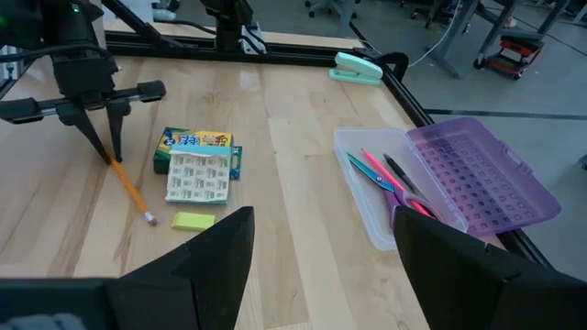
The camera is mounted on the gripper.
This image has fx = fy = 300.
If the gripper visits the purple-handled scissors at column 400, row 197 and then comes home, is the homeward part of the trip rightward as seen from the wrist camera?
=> no
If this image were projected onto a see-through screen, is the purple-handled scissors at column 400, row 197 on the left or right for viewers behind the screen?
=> left
